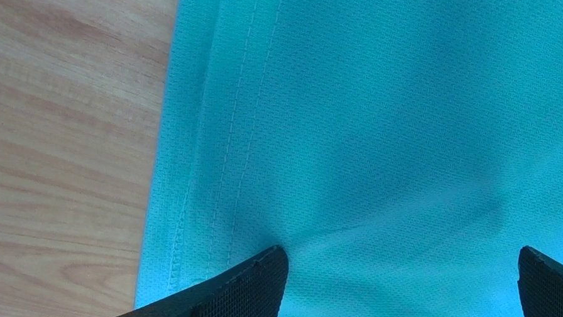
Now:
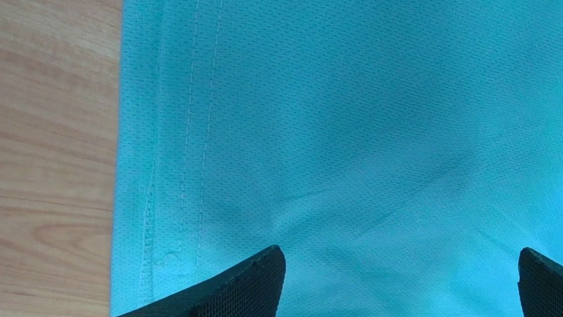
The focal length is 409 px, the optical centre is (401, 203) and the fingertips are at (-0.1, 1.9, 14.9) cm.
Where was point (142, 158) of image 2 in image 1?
[177, 183]
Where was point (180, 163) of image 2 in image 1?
[214, 191]
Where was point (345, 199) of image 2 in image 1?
[380, 234]
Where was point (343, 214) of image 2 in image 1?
[376, 249]
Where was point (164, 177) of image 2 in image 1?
[197, 204]
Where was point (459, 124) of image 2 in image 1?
[505, 165]
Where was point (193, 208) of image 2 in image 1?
[223, 238]
